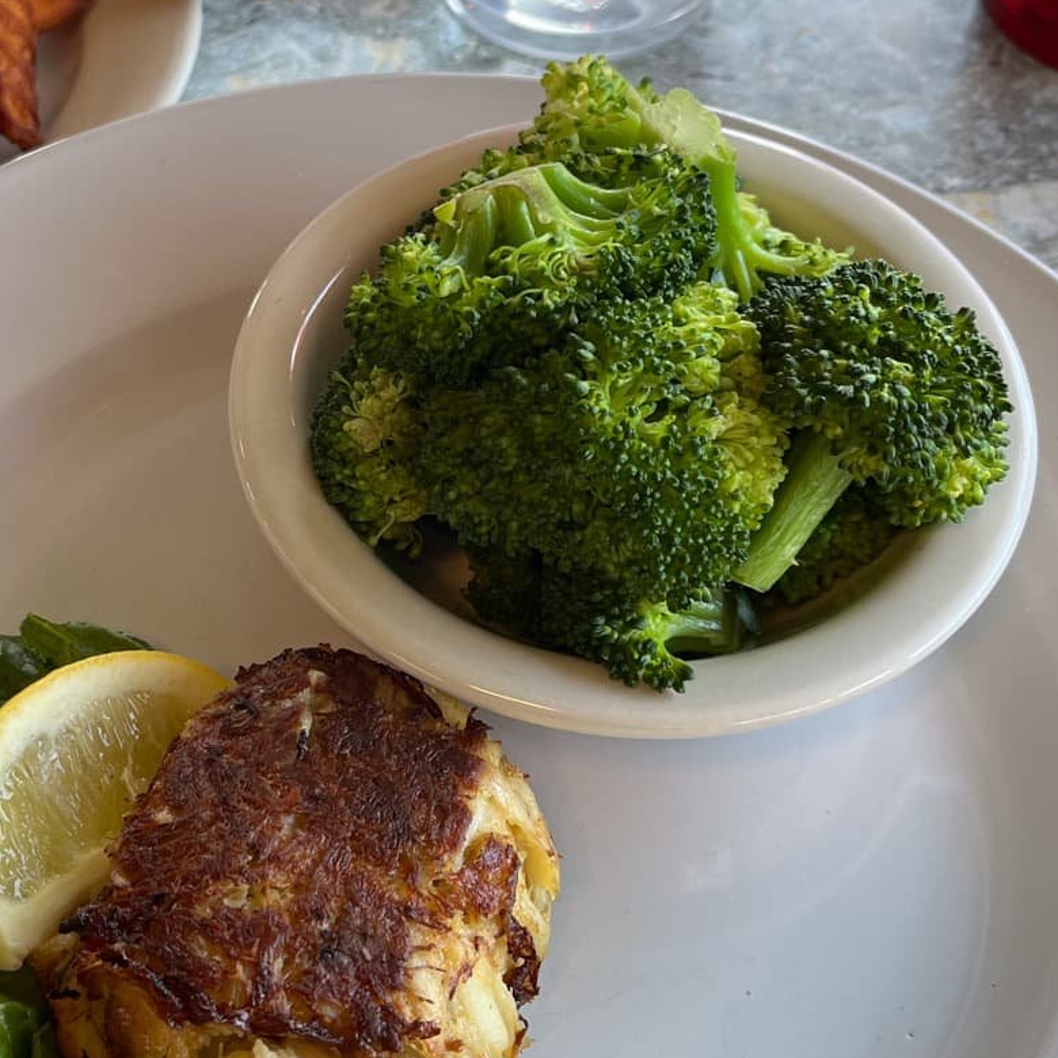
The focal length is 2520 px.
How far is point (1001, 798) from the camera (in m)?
0.389
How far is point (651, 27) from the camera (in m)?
0.518
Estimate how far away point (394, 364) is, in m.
0.389
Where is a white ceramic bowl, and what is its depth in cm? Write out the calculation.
Location: (575, 682)
Endpoints: (231, 411), (1007, 558)
Size in pixels = sqrt((1007 - 231)**2 + (558 - 411)**2) = 790 px
Physical size ~ 11.9 cm
Distance = focal length * physical size / size in pixels = 2520 * 11.9 / 790 = 38.0 cm
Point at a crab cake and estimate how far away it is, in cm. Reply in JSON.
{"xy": [307, 939], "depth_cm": 34.7}
